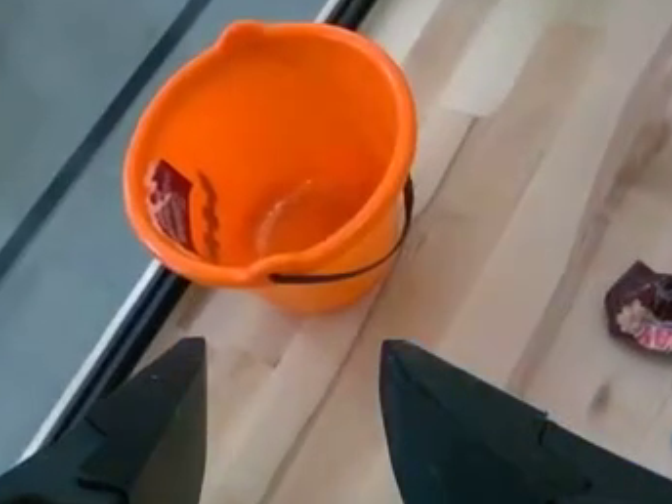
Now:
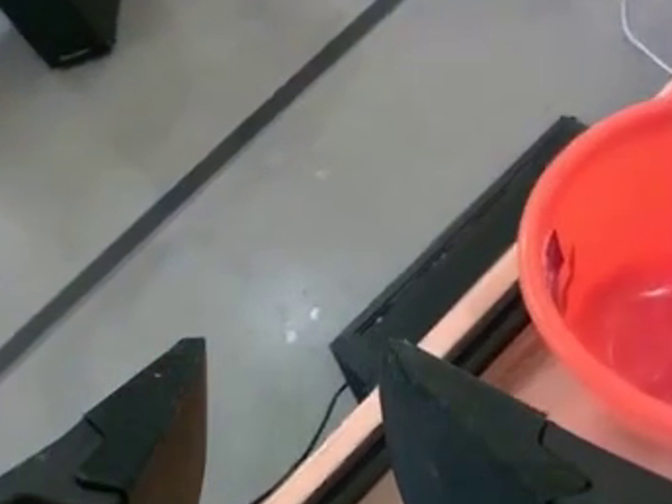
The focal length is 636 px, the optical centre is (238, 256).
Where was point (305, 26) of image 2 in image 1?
[126, 40]
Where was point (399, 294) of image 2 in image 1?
hidden
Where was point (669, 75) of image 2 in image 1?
hidden
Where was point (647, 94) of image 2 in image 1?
hidden
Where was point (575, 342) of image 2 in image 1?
[151, 239]
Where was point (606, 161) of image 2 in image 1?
[188, 103]
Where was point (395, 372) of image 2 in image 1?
on the gripper
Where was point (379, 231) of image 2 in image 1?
hidden
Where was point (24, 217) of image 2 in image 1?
out of view
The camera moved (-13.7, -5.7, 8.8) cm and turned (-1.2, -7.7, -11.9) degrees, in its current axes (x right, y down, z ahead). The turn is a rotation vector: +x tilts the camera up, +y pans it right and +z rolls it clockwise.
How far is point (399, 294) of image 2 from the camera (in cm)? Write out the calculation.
In image 1: hidden, so can't triangulate
Estimated depth ≈ 82.2 cm
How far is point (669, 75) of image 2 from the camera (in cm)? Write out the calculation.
In image 1: hidden, so can't triangulate
Estimated depth ≈ 134.7 cm
